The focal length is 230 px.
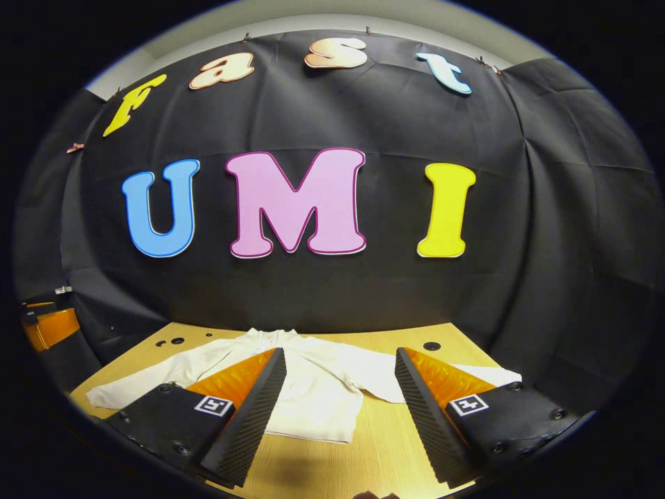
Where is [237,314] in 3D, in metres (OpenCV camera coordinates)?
(-0.313, 0.239, 0.652)

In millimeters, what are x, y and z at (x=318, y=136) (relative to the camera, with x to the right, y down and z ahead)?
(-36, -337, 516)

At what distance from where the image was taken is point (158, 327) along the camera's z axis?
2.198 ft

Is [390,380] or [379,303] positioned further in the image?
[379,303]

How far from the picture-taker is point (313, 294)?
620 millimetres

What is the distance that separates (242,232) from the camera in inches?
21.51

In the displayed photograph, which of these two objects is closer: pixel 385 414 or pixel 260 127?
pixel 385 414

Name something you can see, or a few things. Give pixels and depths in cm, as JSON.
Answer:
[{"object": "sweatshirt", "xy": [321, 396], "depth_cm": 37.1}]

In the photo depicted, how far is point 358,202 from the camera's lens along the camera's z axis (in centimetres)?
55.4

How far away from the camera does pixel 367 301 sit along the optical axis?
62.8 cm

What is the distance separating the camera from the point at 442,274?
61.0 centimetres

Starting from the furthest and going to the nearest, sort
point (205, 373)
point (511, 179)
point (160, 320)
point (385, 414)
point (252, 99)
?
point (160, 320) > point (511, 179) > point (252, 99) > point (205, 373) > point (385, 414)

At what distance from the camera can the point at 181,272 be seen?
1.939 ft

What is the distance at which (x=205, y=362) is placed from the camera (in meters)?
0.456

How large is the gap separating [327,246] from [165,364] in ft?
1.945

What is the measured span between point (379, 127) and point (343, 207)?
0.283 m

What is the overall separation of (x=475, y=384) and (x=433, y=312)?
65.4 cm

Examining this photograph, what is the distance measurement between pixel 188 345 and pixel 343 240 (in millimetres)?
629
